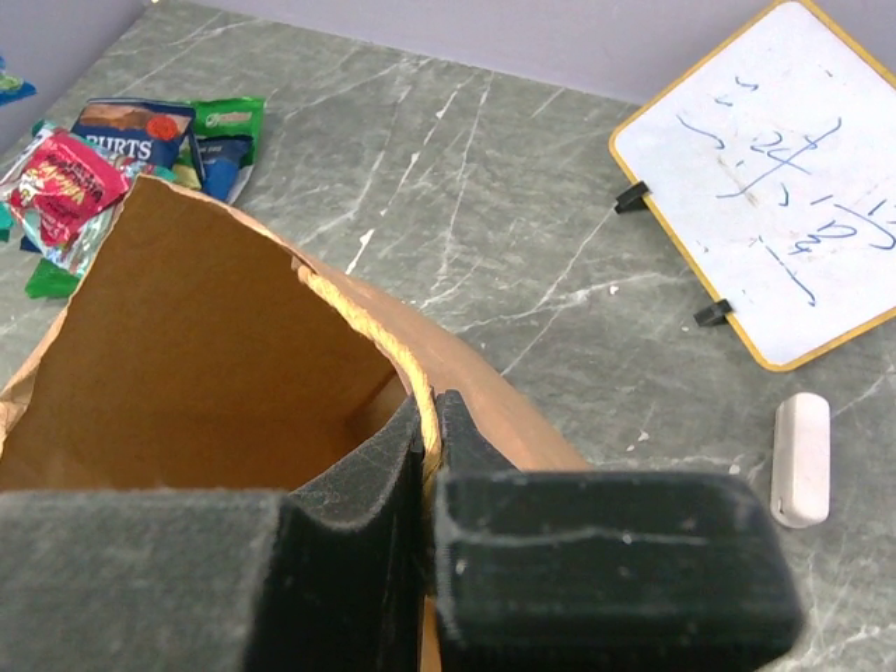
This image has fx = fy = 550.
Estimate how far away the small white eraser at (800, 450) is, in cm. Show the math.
Actual size: about 10.4 cm
Opposite edges: (800, 394), (800, 527)
Size in the image = 527 - 394 = 133 px
Distance = focal length * actual size / size in the image = 550 * 10.4 / 133 = 43.0 cm
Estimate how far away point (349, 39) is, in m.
0.73
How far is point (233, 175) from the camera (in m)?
0.61
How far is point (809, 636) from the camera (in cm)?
40.3
